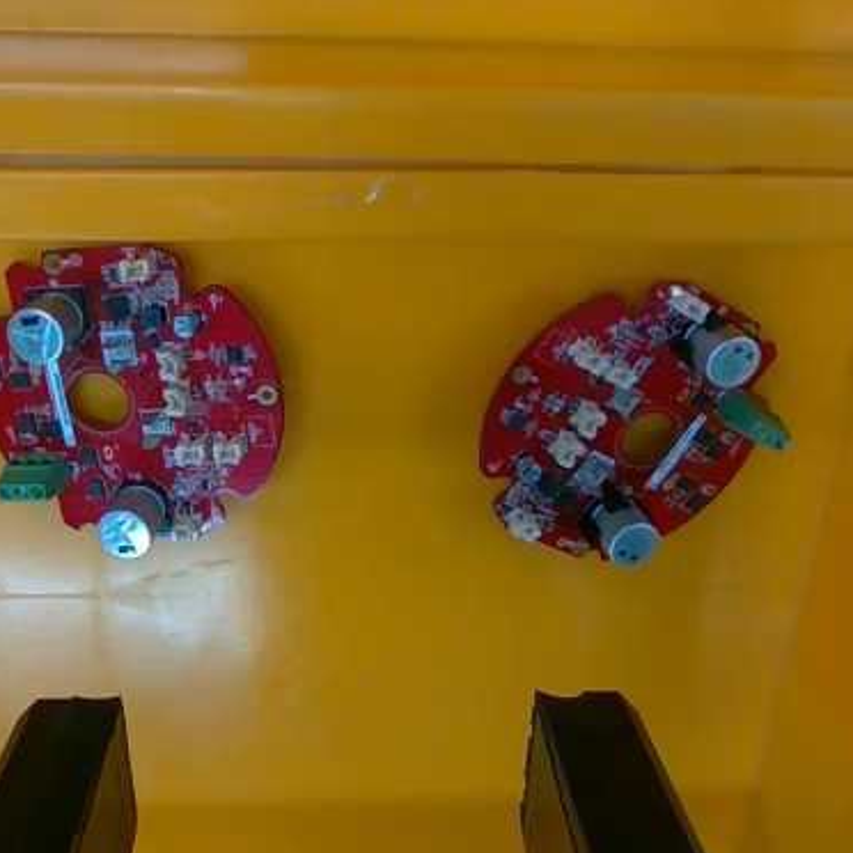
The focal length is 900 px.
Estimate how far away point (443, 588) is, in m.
0.296
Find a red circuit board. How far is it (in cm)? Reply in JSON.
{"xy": [542, 400], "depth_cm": 25.9}
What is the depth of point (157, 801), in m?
0.324
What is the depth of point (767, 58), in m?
0.241
